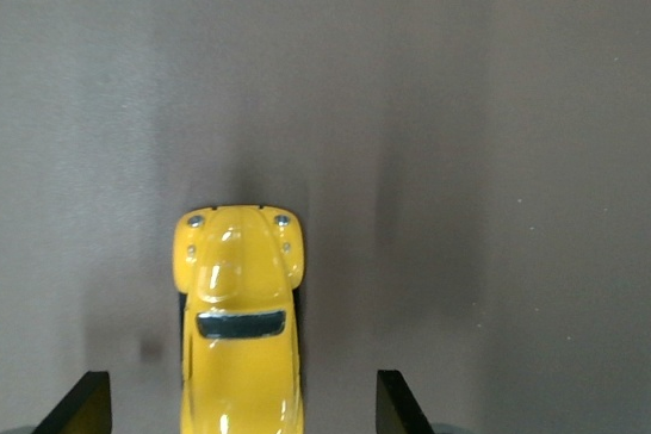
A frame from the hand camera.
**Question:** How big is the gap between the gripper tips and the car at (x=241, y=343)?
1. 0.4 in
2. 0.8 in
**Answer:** 2

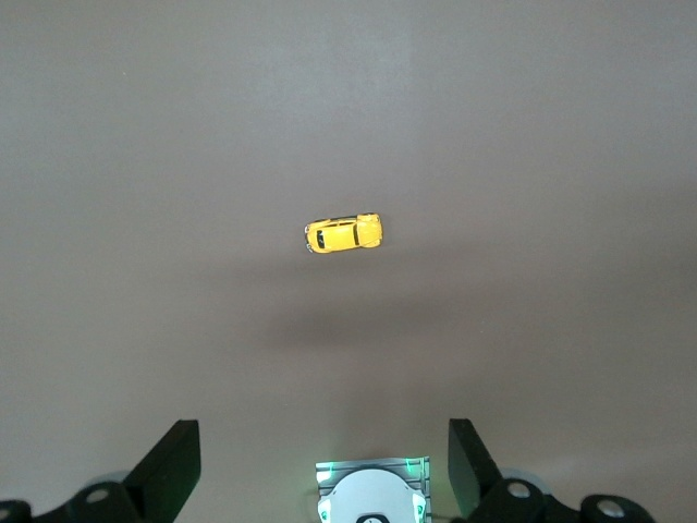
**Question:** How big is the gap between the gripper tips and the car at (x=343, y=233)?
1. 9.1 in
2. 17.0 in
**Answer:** 2

